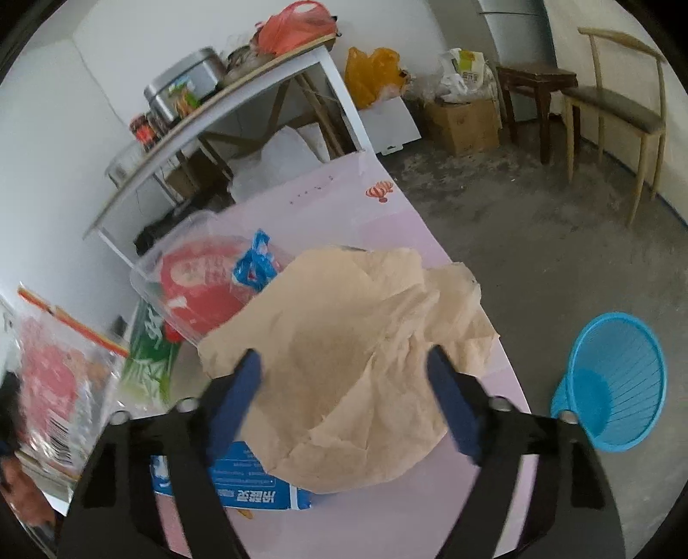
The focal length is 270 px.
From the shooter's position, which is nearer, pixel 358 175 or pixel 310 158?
pixel 358 175

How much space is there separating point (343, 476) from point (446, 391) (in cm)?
6.4

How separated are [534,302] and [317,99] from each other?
1361 millimetres

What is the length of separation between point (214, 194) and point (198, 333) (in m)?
1.086

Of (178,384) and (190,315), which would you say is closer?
(190,315)

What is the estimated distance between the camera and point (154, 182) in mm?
1257

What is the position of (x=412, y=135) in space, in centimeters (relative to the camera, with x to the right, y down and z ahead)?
(40.0, -83.9, 134.3)

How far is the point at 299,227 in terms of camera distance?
35.3 centimetres

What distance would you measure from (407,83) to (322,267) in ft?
5.544

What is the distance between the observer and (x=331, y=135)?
4.085 ft

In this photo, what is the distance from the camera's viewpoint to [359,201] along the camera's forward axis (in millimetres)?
334

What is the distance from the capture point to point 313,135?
1.164 metres

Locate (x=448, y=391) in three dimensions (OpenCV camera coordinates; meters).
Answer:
(0.037, 0.040, 0.083)

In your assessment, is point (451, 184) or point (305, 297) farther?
point (451, 184)

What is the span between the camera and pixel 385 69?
1203 millimetres

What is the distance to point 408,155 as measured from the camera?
4.489 ft

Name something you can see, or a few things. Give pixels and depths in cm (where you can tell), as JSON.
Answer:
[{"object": "blue-and-white pack", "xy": [267, 491], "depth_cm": 11.0}, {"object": "blue wastebasket", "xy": [616, 383]}, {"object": "red lid", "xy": [202, 288], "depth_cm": 23.8}, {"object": "crumpled tan paper", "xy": [353, 345], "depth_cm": 11.8}, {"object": "cardboard box", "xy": [465, 120], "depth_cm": 103.4}, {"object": "white shelf table", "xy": [241, 90], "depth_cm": 52.7}]

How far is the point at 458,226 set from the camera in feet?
2.937
